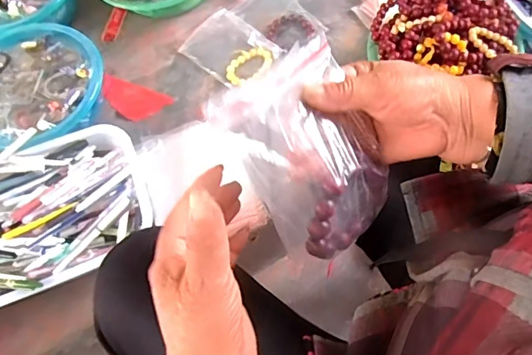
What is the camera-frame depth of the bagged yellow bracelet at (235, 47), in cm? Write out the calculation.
Edge pixels: (201, 24), (265, 72)
True span parallel to the image plane ~ 13.9 cm
Apparent span = sqrt((265 - 201)**2 + (72 - 24)**2) = 80 px
Focal length ~ 460 px
Distance = focal length * true span / apparent span = 460 * 13.9 / 80 = 79.9 cm
